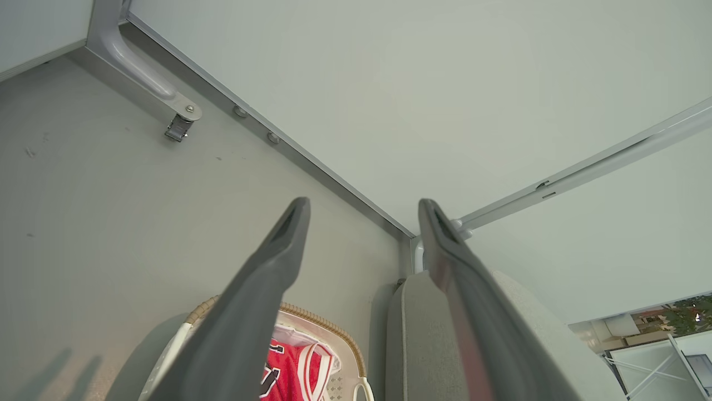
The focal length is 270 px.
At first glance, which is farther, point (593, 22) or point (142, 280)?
point (593, 22)

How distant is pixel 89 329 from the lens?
1.117 feet

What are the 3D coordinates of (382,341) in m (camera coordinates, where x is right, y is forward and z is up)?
(0.070, 0.706, -0.391)

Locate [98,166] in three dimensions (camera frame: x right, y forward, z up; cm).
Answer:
(-43.0, 43.6, 4.2)

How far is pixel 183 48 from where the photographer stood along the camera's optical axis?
0.563 m

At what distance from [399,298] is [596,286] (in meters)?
0.916

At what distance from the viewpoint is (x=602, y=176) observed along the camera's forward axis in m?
0.672

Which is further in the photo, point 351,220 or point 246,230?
point 351,220

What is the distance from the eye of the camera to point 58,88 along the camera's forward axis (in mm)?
442

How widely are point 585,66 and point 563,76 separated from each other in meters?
0.039

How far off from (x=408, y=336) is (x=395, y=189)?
379mm

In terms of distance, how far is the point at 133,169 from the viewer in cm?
47.4

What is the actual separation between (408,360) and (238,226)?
0.449 m

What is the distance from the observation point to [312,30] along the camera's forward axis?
515 millimetres

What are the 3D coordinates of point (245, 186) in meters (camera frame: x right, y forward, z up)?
(-0.257, 0.630, 0.011)

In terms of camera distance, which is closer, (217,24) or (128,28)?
(217,24)

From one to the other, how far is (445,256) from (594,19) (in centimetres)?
62.5

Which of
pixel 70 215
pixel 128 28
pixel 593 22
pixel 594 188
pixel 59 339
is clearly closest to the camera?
pixel 59 339

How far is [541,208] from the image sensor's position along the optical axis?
78.0 cm

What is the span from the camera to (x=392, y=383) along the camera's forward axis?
563mm

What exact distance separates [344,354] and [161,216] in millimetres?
397

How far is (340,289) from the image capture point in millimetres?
687

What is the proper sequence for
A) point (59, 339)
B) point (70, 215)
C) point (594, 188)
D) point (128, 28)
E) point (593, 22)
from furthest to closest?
1. point (594, 188)
2. point (128, 28)
3. point (593, 22)
4. point (70, 215)
5. point (59, 339)
